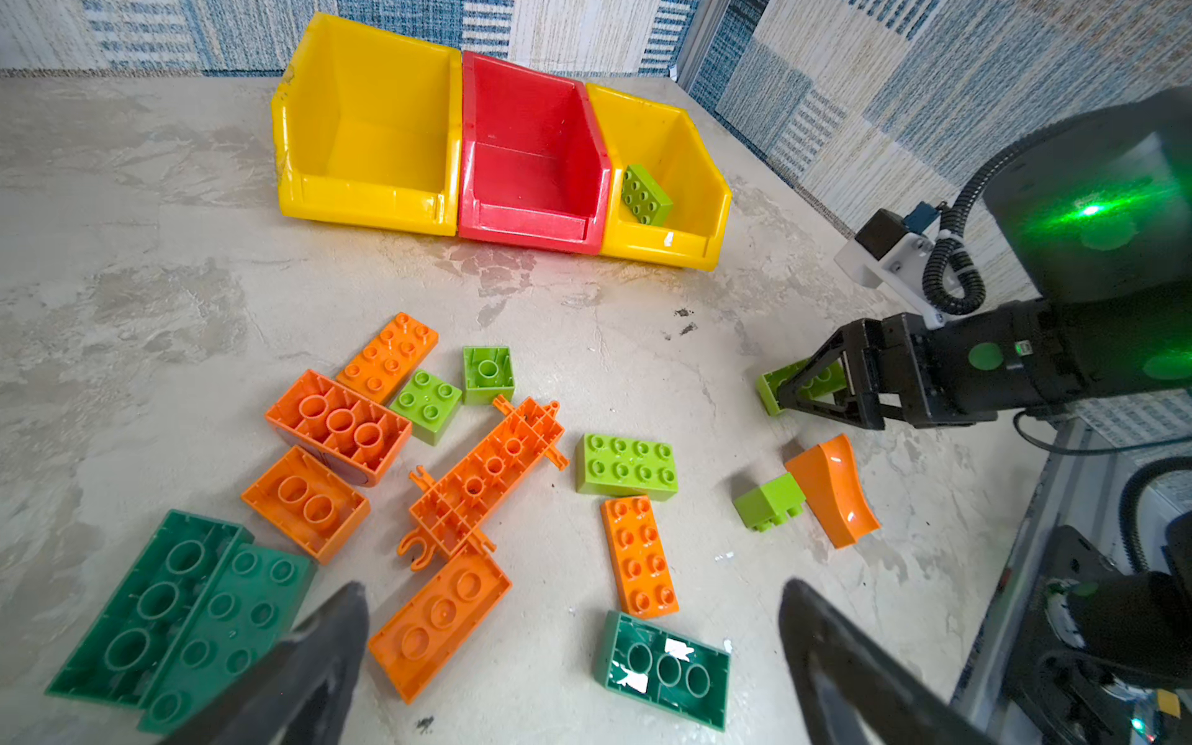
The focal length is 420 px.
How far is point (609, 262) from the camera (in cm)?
40.6
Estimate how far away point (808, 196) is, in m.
0.67
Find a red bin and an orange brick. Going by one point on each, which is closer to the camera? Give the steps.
Red bin: at (536, 164), depth ≈ 45.6 cm
Orange brick: at (635, 544), depth ≈ 25.4 cm
Compare the depths: 25.4 < 45.6
Closer to the camera: orange brick
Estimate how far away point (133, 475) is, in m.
0.21
